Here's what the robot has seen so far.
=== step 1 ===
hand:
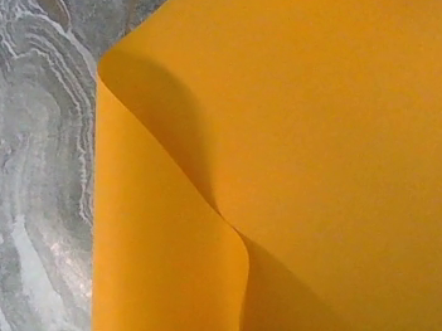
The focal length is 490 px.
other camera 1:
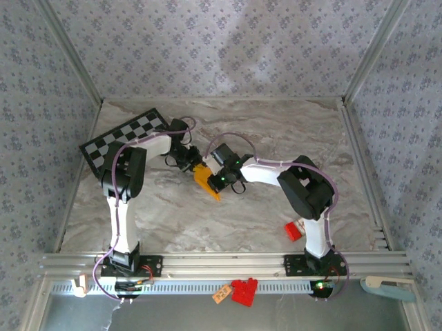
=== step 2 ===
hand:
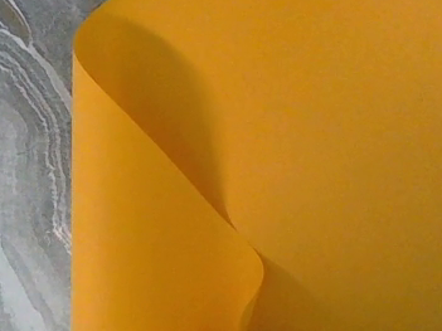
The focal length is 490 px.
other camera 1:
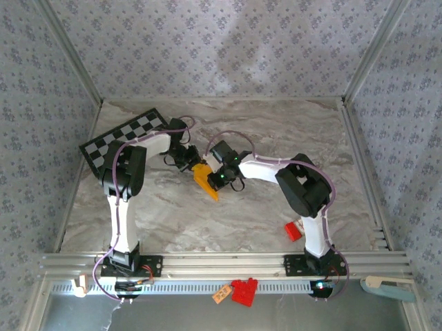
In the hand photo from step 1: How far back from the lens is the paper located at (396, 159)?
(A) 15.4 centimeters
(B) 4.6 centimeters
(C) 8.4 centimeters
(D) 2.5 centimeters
(C) 8.4 centimeters
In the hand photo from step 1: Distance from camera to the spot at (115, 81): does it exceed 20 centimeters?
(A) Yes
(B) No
(B) No
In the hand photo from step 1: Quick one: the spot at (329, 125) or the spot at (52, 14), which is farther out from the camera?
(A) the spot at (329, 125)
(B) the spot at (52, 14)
(B) the spot at (52, 14)
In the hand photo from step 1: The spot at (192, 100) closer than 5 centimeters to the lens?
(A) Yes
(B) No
(B) No
